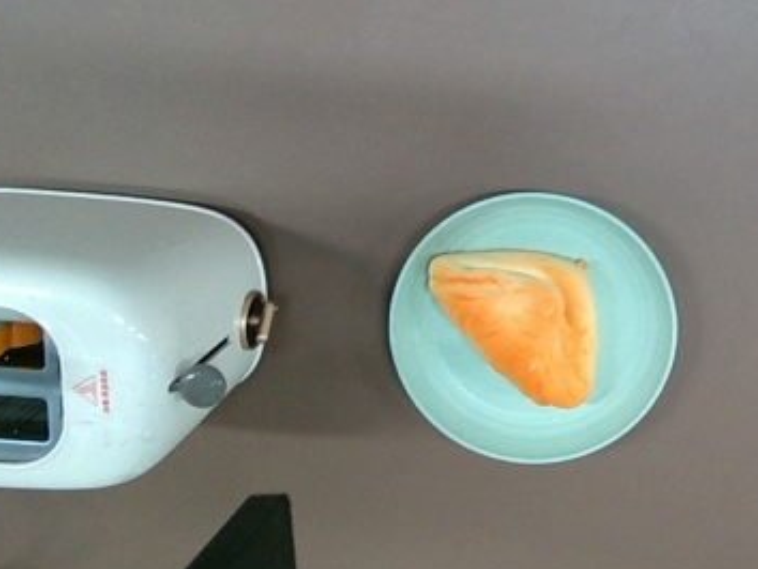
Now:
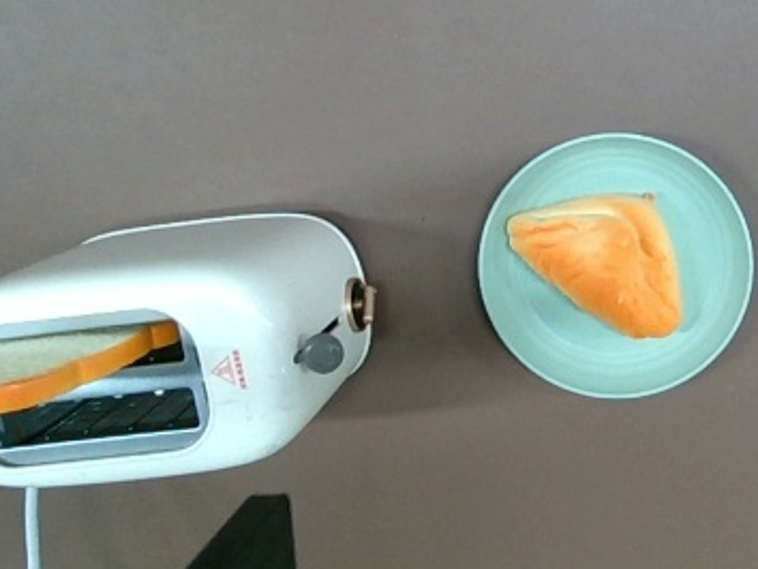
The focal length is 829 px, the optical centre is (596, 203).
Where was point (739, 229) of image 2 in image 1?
[667, 311]
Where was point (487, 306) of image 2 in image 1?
[392, 343]
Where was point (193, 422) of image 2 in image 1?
[42, 434]
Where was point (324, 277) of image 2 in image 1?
[220, 292]
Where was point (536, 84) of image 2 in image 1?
[489, 123]
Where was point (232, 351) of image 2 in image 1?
[99, 371]
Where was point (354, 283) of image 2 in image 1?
[254, 297]
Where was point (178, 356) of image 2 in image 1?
[38, 363]
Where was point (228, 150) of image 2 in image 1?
[141, 125]
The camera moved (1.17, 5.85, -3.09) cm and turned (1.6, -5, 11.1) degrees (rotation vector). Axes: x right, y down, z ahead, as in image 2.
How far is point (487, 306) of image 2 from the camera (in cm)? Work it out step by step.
In image 1: (392, 343)
Lens distortion: small
Without the rotation = (392, 343) rotated by (-1.6, 5, -11.1) degrees = (498, 394)
Parallax in y = 394 - 306 = 88 px
Pixels from centre = 394 - 203 = 191 px
Depth = (focal length × move down - pixels from centre × move ahead) / parallax = (829 × 5.85 - 191 × (-3.09)) / 88 = (4849.65 - (-590.19)) / 88 = 5439.84 / 88 = 61.8 cm
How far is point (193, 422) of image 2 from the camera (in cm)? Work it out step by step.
In image 1: (42, 434)
Lens distortion: too large to triangulate
Depth by eye ≈ 49.6 cm
